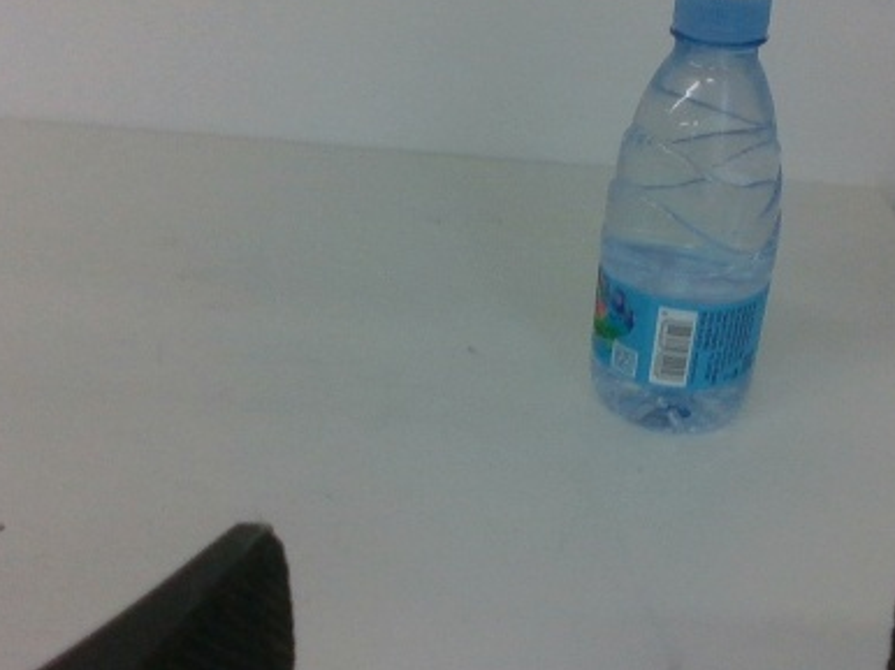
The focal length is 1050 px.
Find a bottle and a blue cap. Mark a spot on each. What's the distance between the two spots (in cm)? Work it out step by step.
Bottle: at (692, 223), depth ≈ 37.3 cm
Blue cap: at (722, 8), depth ≈ 34.9 cm
Difference in the image plane ≈ 7.0 cm
Depth difference = 37.3 - 34.9 = 2.4 cm
Straight-line distance = sqrt(difference in the image plane^2 + depth difference^2) = sqrt(7.0^2 + 2.4^2) = 7.4 cm
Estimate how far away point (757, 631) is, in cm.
33.1
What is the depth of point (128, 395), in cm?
40.6
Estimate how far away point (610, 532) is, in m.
0.37
